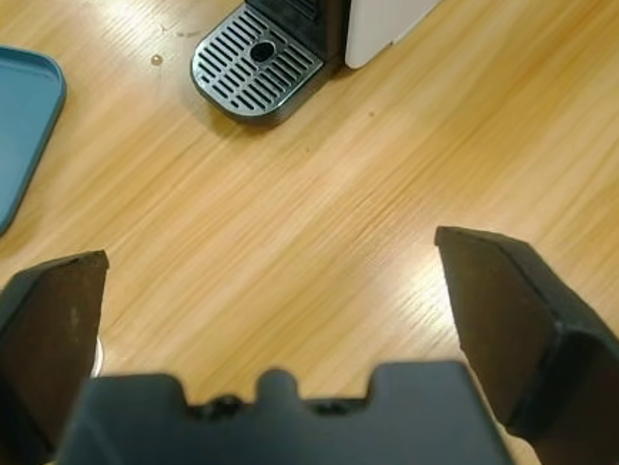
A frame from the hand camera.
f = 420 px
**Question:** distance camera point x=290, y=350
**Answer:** 28.0 cm

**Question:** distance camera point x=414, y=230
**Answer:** 30.9 cm

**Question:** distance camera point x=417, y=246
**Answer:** 30.6 cm

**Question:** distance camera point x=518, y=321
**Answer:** 8.9 cm

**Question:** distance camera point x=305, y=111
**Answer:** 34.2 cm

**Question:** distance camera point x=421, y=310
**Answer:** 29.0 cm

